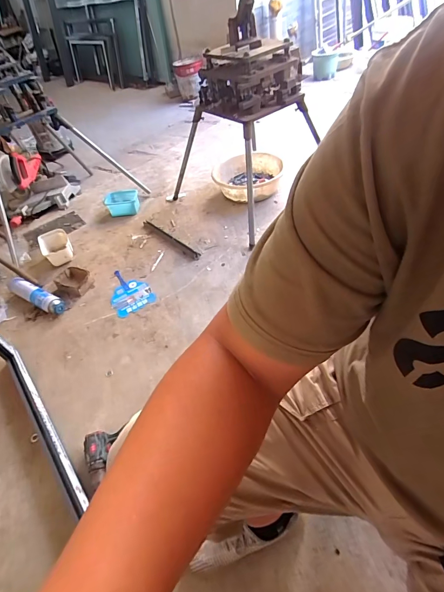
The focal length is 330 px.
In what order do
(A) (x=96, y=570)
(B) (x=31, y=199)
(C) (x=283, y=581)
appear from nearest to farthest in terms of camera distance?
1. (A) (x=96, y=570)
2. (C) (x=283, y=581)
3. (B) (x=31, y=199)

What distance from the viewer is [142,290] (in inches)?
52.06

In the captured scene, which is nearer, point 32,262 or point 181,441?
point 181,441

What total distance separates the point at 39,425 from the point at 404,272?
1046mm

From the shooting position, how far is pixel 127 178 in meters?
1.956

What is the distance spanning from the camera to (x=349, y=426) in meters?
0.442

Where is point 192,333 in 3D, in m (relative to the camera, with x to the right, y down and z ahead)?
(-0.107, 0.132, 1.183)

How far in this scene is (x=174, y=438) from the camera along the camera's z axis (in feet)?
0.782

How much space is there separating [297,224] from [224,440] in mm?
169

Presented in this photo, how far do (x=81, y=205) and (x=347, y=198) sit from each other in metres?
1.917

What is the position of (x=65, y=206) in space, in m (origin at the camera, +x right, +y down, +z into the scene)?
(-0.909, -0.519, 1.862)

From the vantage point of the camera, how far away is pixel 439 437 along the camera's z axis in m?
0.297

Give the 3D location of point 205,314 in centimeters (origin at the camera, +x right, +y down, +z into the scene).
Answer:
(-6.4, 7.0, 124.2)

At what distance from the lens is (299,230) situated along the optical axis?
0.775 feet

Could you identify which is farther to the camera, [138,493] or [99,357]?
[99,357]

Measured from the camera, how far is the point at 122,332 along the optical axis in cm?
119.7

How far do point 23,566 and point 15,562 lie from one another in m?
0.025

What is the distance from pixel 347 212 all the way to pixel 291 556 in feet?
2.667

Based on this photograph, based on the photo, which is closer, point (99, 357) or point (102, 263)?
point (99, 357)

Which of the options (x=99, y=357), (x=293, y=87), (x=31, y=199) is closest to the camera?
(x=99, y=357)

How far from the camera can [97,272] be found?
4.730ft

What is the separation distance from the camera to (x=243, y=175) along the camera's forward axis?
1.796m

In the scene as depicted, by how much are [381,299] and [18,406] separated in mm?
1159
